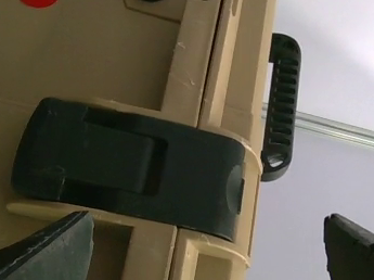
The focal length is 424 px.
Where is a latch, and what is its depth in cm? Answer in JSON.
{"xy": [130, 164], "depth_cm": 19.4}
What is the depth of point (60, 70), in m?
0.24
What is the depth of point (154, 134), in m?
0.20
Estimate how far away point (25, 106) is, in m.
0.23
